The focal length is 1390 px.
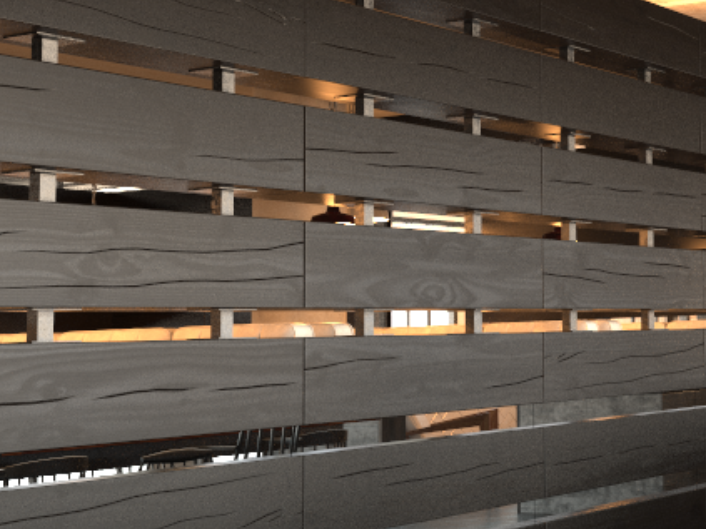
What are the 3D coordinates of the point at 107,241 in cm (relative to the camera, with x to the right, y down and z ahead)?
(-64, -7, 460)

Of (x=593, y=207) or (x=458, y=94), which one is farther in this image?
(x=593, y=207)

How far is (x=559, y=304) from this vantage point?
600 cm

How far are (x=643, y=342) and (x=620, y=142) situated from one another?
93 centimetres

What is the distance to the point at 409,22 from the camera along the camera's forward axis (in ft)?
17.9

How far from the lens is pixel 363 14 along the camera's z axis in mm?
5306

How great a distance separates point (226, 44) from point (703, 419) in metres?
3.04

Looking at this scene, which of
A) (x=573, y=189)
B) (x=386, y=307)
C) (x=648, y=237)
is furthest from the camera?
(x=648, y=237)

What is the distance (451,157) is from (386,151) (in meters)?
0.33

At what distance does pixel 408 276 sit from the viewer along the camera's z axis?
5.40 meters

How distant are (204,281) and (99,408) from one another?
496 millimetres

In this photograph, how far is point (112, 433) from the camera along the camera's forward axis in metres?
4.58

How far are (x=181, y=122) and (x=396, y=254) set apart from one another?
946 mm

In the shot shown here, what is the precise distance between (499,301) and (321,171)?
99cm

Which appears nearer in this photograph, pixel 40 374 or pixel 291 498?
pixel 40 374

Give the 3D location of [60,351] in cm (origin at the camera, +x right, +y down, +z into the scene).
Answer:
(-73, 24, 449)

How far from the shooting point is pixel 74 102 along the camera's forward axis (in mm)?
4546

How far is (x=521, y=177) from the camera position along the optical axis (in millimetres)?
5862

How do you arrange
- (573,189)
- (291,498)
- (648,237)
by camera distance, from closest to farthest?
(291,498) < (573,189) < (648,237)

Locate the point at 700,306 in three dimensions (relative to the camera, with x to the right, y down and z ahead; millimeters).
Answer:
(1569, 213, 6755)

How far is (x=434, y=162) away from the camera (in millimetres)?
5523

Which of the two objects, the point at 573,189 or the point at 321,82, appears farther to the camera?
the point at 573,189

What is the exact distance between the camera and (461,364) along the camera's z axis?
5.58 metres
